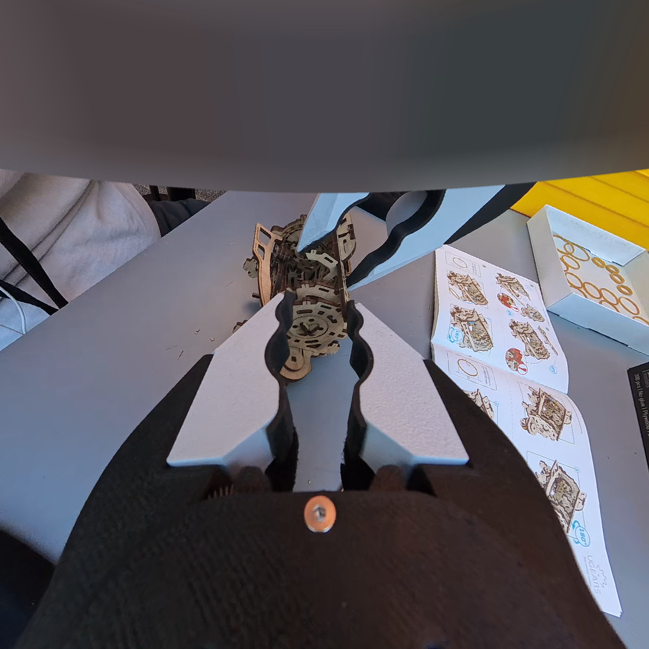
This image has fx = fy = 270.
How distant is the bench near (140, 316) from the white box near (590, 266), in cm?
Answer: Around 56.7 centimetres.
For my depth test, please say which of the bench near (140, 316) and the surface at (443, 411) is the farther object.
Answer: The bench near (140, 316) lies farther out.
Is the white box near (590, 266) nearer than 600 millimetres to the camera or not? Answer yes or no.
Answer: Yes.
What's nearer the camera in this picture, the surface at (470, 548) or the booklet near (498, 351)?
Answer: That's the surface at (470, 548).
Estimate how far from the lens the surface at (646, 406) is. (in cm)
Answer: That's 26.6 centimetres.
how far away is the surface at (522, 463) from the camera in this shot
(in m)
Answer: Around 0.062 metres.
